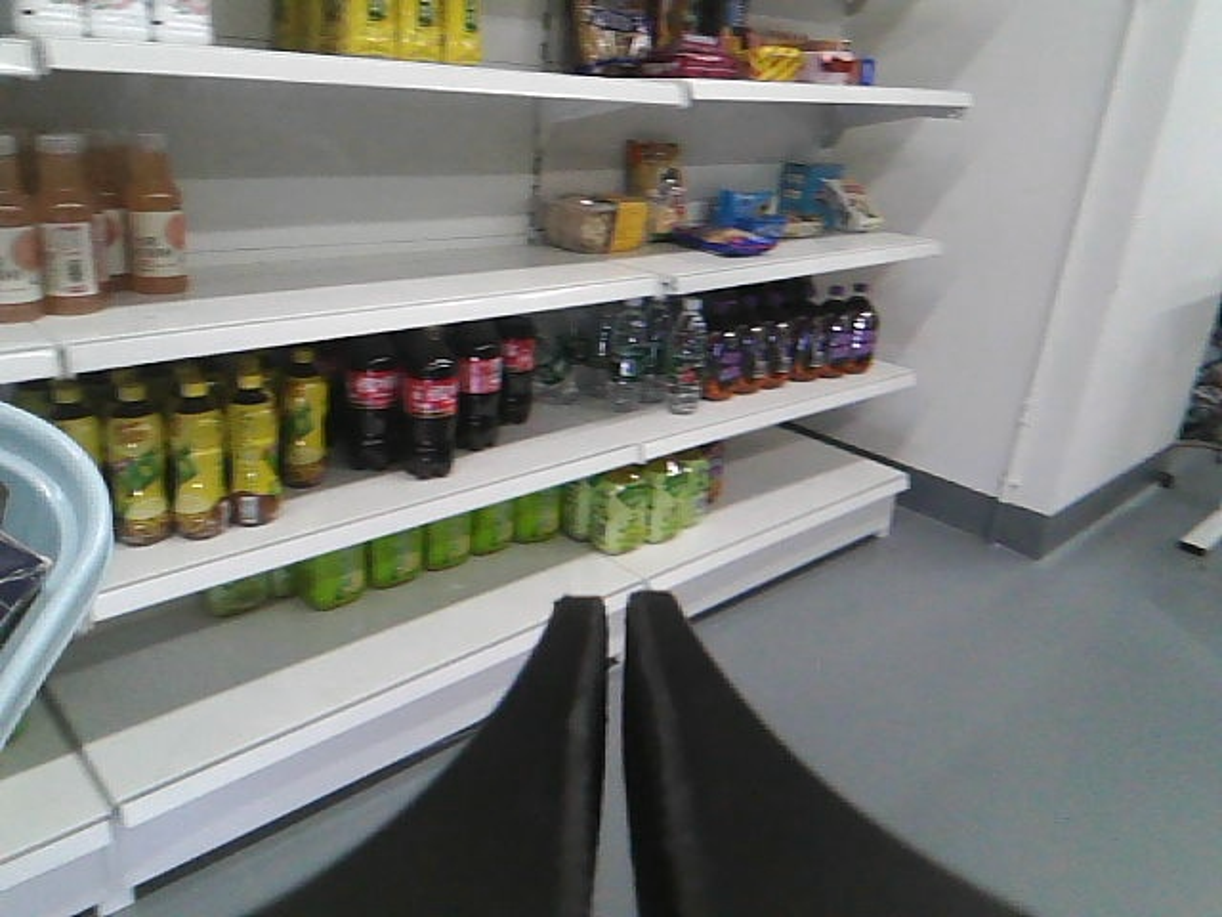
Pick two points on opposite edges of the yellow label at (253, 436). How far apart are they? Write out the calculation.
Physical size ≈ 11.9 cm
Edges: (252, 405), (255, 492)
Size in pixels = √((255 − 252)² + (492 − 405)²) = 87 px
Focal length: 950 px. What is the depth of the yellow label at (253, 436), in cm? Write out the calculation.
Distance = focal length × physical size ÷ size in pixels = 950 × 11.9 ÷ 87 = 129.9 cm
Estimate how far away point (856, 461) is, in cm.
220.3
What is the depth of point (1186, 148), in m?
1.953
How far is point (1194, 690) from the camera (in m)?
1.708
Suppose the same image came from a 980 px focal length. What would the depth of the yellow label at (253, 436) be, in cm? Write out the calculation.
Distance = focal length × physical size ÷ size in pixels = 980 × 11.9 ÷ 87 = 134.0 cm
